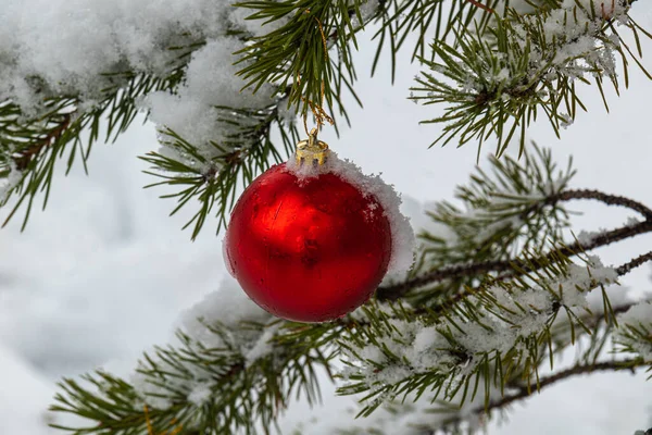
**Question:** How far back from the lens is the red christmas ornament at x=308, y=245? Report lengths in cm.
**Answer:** I'd say 40.3cm.

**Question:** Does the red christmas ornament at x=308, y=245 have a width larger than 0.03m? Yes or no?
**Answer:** yes

